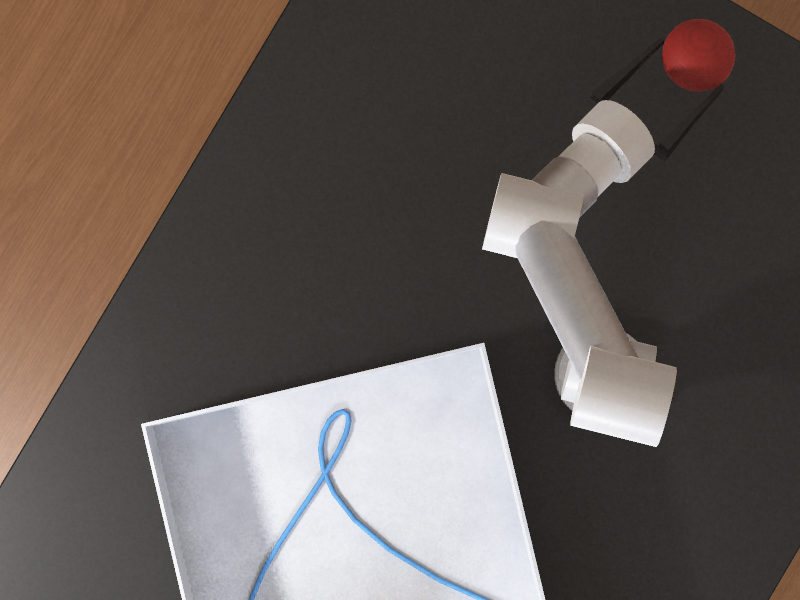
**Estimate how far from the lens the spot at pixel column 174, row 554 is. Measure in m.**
approx. 3.76 metres

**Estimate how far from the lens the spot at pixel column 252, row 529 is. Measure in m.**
approx. 3.88 metres

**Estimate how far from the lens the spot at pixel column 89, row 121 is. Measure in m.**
approx. 4.80 metres

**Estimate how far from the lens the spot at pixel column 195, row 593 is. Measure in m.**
approx. 3.87 metres

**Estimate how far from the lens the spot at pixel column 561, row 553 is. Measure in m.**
approx. 3.88 metres

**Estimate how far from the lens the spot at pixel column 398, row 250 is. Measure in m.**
approx. 3.89 metres

